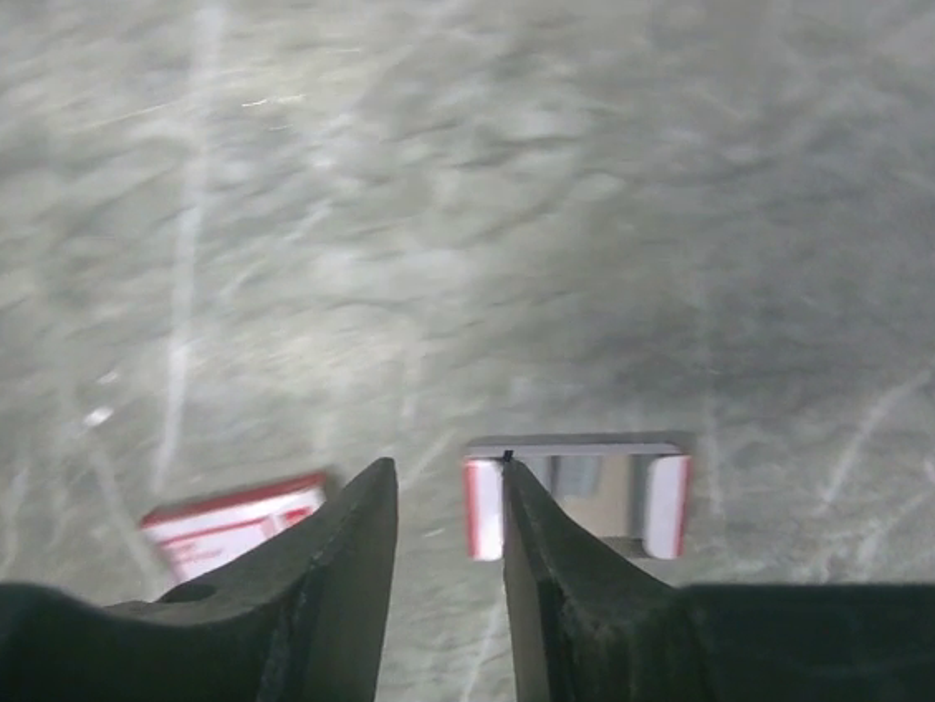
How should I move, left or right, to get my gripper in line with the small red-and-white cardboard staple box seen at (x=202, y=535)?
Left.
What forward distance along the approach axis separates the fingertips from the small red-and-white cardboard staple box seen at (x=202, y=535)? A rough figure will do. Say it as you would aloud.
Two centimetres.
